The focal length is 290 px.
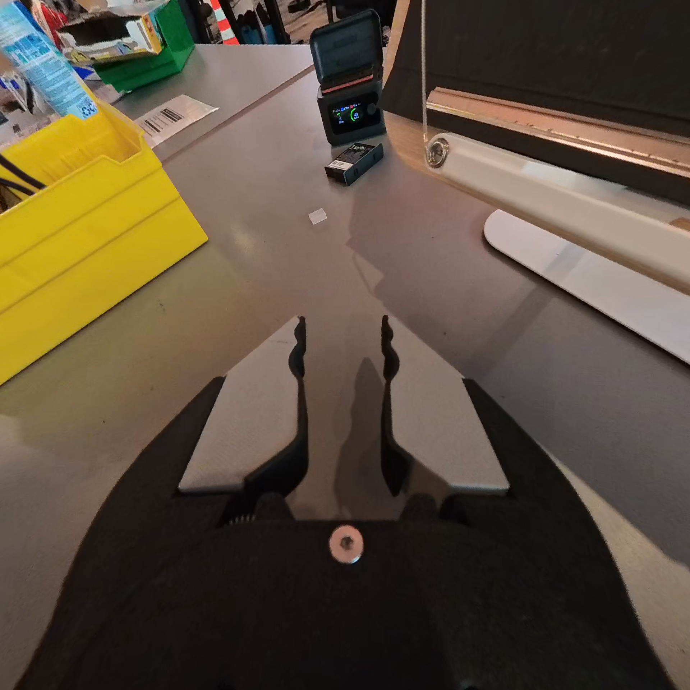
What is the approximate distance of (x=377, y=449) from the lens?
0.16 metres

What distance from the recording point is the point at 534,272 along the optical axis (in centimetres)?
19.5

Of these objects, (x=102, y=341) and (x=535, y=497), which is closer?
(x=535, y=497)

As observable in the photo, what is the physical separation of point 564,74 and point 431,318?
0.12 metres

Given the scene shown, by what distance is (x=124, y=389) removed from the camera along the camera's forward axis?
9.07 inches

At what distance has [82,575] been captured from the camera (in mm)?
49

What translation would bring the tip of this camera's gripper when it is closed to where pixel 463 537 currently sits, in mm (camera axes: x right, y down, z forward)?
(21, 48, -102)

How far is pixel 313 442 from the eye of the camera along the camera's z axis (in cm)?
17.1

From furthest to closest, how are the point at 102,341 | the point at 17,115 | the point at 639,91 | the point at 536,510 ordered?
the point at 17,115
the point at 102,341
the point at 639,91
the point at 536,510

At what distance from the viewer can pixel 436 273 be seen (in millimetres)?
214

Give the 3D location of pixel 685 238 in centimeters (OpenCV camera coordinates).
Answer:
(9.2, -2.9, 7.8)

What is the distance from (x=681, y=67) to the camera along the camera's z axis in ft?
0.27

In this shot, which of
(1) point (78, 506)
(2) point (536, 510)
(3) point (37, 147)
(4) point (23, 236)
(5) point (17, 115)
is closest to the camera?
(2) point (536, 510)

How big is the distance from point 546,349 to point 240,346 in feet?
0.67

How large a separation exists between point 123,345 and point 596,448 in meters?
0.34

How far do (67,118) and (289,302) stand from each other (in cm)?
35.8

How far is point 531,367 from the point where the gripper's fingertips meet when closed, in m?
0.11

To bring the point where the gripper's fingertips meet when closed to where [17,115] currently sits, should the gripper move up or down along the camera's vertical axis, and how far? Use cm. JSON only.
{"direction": "up", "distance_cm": 80.5}

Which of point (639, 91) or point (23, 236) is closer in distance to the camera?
point (639, 91)

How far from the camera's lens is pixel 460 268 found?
0.695 ft

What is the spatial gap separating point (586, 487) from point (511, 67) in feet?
0.59

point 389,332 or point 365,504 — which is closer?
point 389,332

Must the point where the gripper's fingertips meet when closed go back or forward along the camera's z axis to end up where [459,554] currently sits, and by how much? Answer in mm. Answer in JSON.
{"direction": "back", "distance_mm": 104}

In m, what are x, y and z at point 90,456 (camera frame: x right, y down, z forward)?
(-0.181, 0.079, 0.205)

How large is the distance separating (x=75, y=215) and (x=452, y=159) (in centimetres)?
27.9

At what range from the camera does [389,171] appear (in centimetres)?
29.8

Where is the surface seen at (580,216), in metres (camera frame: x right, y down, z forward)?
(0.077, -0.042, 0.095)
